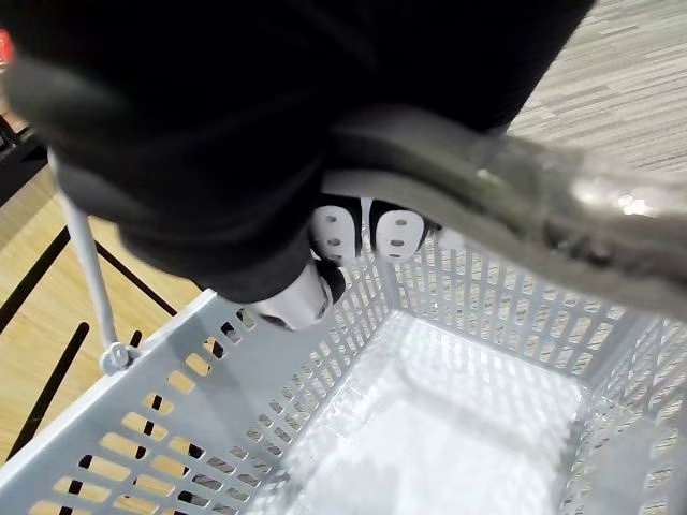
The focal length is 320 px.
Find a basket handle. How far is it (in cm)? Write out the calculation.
Location: (537, 205)
Edge pixels: (501, 256), (534, 143)
Apparent size = sqrt((534 - 501)**2 + (256 - 143)**2) = 118 px
Actual size ~ 2.3 cm
Depth = focal length * actual size / apparent size = 320 * 2.3 / 118 = 6.2 cm
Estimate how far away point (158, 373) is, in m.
0.18
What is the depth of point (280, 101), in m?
0.05
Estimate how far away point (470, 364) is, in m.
0.32
